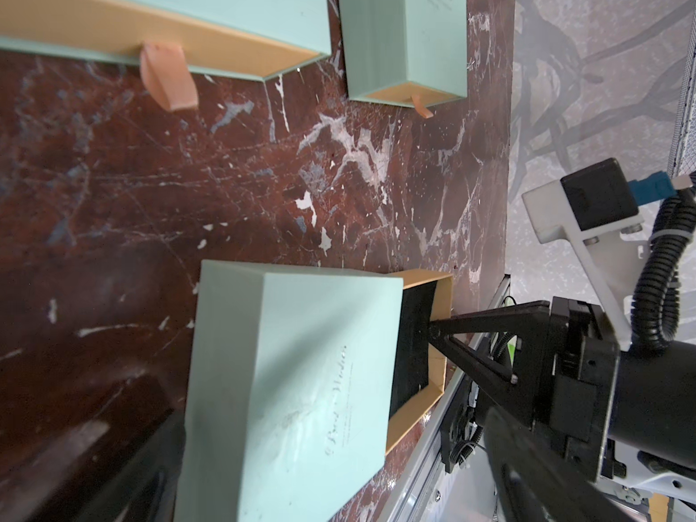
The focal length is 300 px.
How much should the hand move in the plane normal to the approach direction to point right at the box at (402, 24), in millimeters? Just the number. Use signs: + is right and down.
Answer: [31, -113]
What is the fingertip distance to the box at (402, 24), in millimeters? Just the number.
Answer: 156
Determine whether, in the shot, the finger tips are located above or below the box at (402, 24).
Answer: below
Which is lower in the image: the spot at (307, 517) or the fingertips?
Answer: the spot at (307, 517)
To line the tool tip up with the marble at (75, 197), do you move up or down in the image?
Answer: up
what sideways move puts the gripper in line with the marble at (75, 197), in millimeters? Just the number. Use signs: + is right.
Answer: -68
